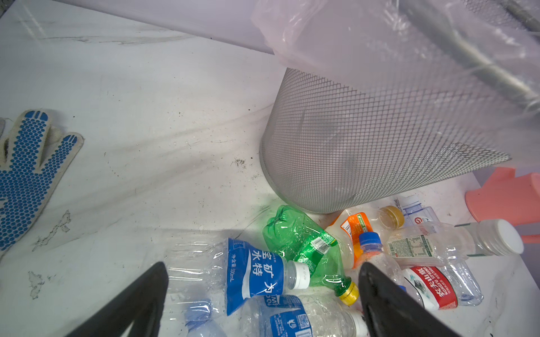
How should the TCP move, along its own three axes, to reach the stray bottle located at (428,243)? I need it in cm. right by 25.2 centimeters; down by 14.2 centimeters; forward by 14.4 centimeters
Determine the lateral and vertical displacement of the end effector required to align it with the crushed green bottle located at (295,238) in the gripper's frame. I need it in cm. right by 4.8 centimeters; down by 13.0 centimeters
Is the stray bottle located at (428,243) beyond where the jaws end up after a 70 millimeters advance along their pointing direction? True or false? true
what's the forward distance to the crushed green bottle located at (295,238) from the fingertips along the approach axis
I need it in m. 0.146 meters
